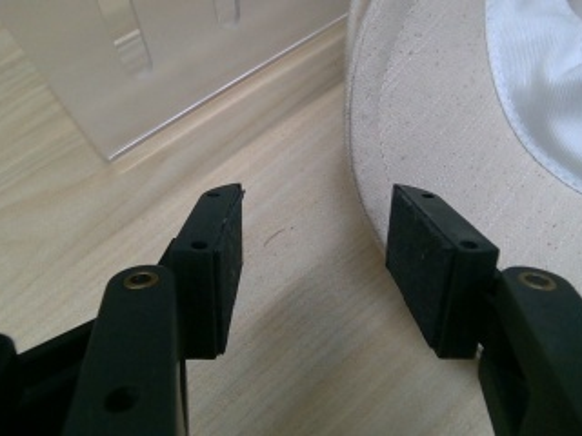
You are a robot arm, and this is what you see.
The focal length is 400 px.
The camera is separated from the spot at pixel (526, 39) by 14.2 cm.
Between the spot at pixel (93, 39) and the spot at pixel (20, 115), the distance is 8.2 cm.
Measured from the camera, the spot at pixel (93, 39) is 12.2 cm away.
The spot at pixel (506, 387) and the spot at pixel (526, 39) are 12.9 cm apart.
The spot at pixel (566, 178) has a depth from the camera of 13.5 cm.
